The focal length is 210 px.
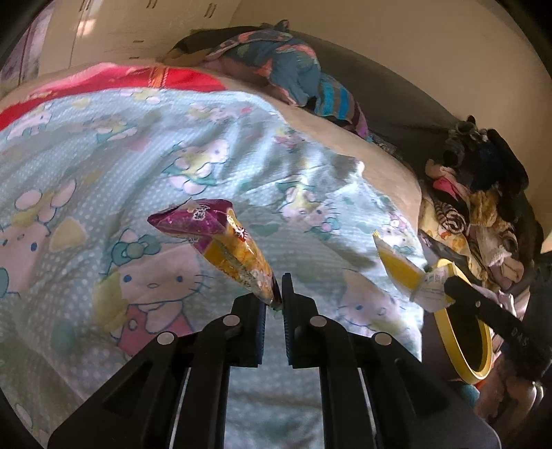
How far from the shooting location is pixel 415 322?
0.193m

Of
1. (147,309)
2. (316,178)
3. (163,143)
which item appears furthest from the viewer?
(316,178)

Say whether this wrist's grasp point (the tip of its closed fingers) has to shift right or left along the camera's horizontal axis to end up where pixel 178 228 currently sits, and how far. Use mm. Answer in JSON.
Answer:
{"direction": "left", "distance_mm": 34}

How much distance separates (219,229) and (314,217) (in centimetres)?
20.3

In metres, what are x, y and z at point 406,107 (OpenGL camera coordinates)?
(0.974, 0.882, -1.147)

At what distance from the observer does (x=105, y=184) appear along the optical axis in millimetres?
132

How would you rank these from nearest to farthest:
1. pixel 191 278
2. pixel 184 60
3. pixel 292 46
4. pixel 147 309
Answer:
pixel 147 309, pixel 191 278, pixel 292 46, pixel 184 60

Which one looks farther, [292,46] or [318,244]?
[292,46]

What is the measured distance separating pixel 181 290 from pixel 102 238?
0.248ft

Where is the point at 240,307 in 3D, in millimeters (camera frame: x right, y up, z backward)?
(-15, -35, -88)

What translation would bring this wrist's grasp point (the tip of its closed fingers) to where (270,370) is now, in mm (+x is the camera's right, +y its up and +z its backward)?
(-2, -52, 22)

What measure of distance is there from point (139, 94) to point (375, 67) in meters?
1.720

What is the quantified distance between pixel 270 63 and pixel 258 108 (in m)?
0.540

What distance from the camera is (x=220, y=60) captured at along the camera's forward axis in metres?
1.066

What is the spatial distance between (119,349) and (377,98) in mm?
1778

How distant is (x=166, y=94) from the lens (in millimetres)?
322

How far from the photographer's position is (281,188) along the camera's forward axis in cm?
27.6

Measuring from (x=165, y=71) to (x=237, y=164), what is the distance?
1.378ft

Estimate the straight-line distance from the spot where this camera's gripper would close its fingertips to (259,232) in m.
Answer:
0.069

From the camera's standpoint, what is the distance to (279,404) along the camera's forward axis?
0.293 feet

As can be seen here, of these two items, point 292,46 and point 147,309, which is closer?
point 147,309

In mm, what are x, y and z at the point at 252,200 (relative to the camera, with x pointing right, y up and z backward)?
(-26, 31, -245)

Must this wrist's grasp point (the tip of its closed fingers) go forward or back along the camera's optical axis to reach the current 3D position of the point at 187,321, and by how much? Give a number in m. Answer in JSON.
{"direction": "back", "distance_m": 0.020}

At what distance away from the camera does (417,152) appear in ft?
3.933

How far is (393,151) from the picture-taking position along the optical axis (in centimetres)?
118.4

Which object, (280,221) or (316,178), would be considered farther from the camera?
(316,178)

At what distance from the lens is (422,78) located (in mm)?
1077
